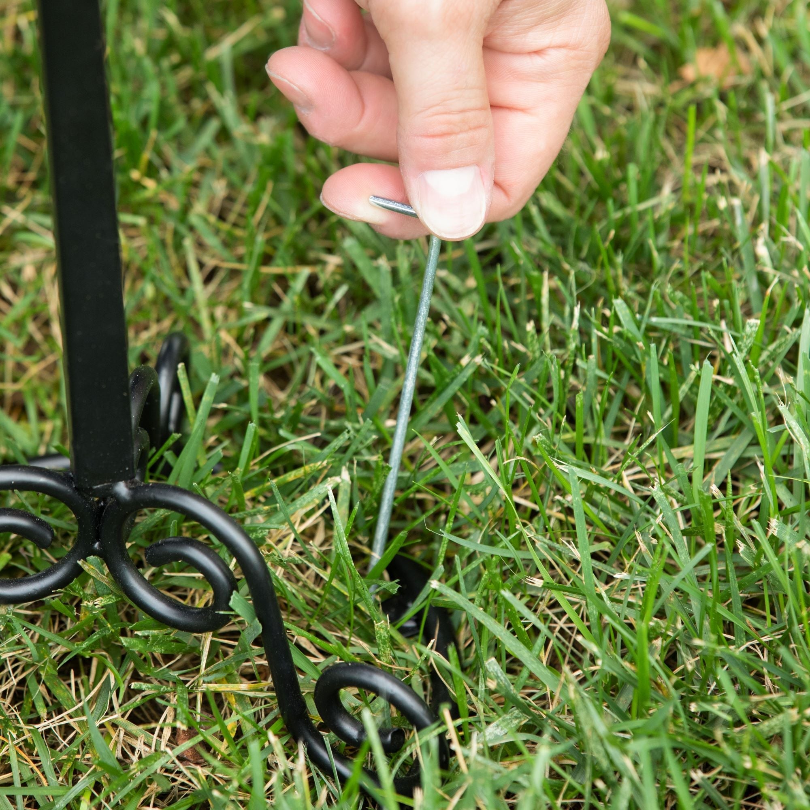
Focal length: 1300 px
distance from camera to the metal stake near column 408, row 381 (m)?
The depth is 0.313 m.
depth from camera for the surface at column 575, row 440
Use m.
Depth: 0.339 m.
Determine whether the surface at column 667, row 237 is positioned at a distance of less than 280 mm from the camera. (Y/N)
N
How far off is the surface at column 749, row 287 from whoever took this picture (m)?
I'd estimate 0.374 m.
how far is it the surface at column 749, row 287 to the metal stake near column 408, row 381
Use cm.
11.9 cm or so.
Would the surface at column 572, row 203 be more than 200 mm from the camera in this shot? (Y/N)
Y
